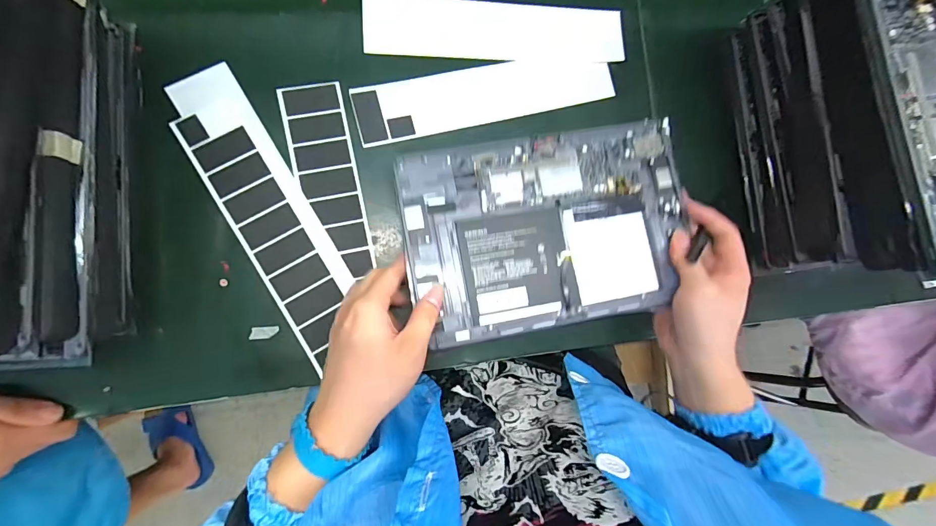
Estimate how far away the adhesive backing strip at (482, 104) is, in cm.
40.7
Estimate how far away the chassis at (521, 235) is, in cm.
35.9
